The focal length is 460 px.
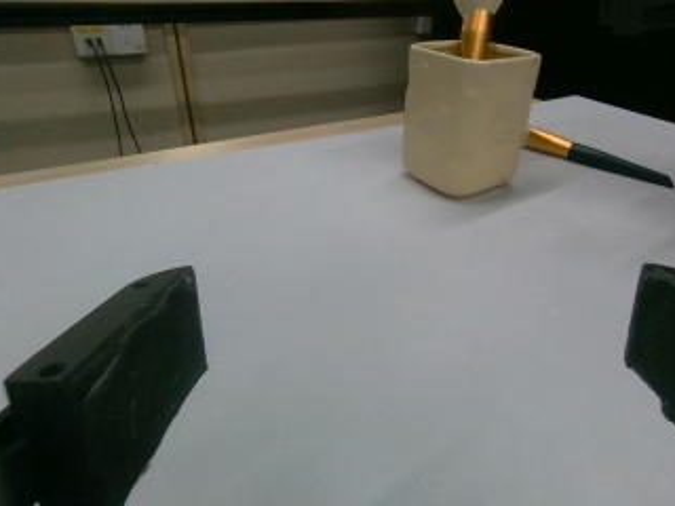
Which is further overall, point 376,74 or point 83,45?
point 376,74

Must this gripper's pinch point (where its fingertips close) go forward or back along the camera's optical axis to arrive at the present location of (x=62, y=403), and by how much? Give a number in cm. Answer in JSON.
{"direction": "back", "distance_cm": 5.1}

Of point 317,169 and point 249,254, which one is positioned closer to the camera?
point 249,254

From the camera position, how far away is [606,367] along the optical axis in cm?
21.9

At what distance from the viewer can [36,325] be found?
0.249 meters

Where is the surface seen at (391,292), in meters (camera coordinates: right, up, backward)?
(0.032, -0.023, -0.271)

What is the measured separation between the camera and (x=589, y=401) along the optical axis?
20.2 centimetres

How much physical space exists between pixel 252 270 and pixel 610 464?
0.695 feet

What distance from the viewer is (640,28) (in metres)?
0.276

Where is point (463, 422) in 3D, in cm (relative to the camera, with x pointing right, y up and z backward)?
(5.5, -7.4, -19.5)

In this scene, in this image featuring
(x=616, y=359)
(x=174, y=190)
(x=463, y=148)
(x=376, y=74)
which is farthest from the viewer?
(x=376, y=74)

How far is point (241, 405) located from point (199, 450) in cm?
2.5

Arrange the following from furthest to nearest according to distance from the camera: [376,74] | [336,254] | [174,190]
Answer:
[376,74] > [174,190] > [336,254]

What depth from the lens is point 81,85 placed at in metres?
1.295

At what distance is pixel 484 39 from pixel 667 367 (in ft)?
1.076

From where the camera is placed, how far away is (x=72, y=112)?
4.318ft

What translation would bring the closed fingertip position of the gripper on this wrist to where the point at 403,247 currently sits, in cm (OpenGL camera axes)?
(2.8, 1.1, -19.8)

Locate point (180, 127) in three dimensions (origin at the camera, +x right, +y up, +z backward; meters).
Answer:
(-0.498, 0.401, -1.498)

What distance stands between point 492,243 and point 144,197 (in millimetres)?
270

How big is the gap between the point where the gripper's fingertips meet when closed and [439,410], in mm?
111

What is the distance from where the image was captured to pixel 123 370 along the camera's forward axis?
71 millimetres

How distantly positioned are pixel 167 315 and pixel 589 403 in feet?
0.642

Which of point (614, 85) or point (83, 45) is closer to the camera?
point (614, 85)

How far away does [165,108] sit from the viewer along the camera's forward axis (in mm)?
1446

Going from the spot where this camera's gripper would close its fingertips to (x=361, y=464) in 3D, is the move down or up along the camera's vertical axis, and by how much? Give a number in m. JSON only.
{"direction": "down", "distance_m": 0.076}

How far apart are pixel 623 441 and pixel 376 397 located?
0.107 m

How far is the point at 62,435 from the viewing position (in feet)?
0.204
